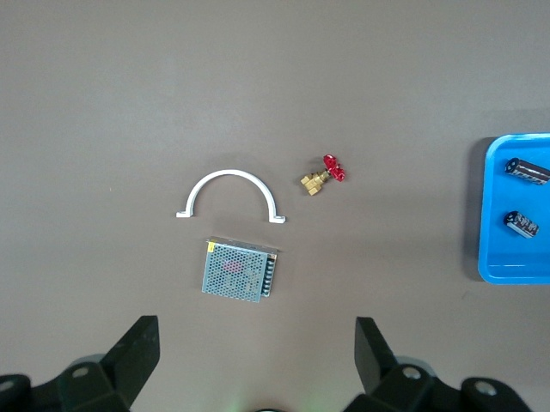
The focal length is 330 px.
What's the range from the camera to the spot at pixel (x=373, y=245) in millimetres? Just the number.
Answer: 623
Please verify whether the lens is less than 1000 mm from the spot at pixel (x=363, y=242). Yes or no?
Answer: yes
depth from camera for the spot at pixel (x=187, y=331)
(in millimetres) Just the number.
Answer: 674
